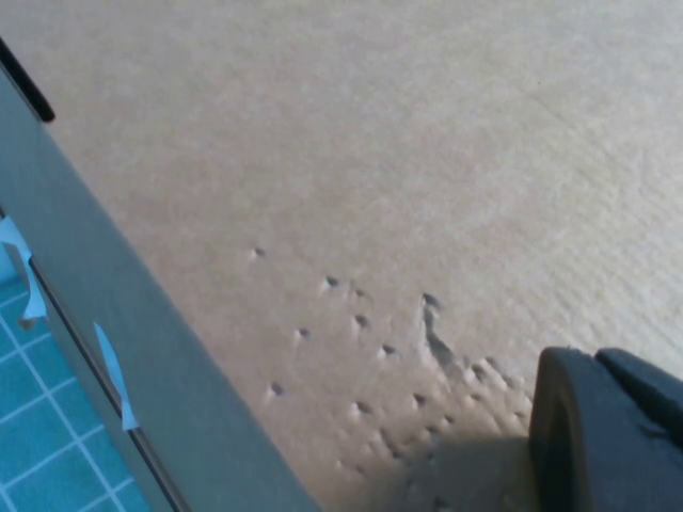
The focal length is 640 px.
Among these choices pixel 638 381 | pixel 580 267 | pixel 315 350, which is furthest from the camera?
pixel 580 267

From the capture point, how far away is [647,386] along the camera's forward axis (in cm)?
9.9

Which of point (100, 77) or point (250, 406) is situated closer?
point (250, 406)

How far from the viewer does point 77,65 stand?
15.9 centimetres

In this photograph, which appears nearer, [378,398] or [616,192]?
[378,398]

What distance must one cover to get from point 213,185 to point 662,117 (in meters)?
0.122

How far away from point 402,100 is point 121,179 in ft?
0.238

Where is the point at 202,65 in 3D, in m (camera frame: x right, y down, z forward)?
(-0.033, -0.050, 0.164)

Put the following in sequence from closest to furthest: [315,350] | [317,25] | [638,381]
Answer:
[638,381]
[315,350]
[317,25]

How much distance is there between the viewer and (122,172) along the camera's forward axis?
0.463 ft

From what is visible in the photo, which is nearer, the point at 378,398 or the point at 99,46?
the point at 378,398

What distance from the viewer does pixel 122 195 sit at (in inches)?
5.41

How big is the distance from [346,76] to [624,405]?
0.357ft

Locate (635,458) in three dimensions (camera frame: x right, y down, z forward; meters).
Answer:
(0.037, 0.024, 0.081)

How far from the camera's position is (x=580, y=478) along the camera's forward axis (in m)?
0.078

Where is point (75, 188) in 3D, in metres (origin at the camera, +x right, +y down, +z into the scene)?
(-0.058, -0.017, 0.147)

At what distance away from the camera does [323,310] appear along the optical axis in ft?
0.417

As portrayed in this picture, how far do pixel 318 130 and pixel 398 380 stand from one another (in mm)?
66

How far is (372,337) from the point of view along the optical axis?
0.410 feet

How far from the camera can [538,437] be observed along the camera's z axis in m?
0.114

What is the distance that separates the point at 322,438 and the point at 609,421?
4.7cm

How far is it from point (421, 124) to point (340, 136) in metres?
0.021

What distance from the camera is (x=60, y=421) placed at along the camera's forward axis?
388 mm
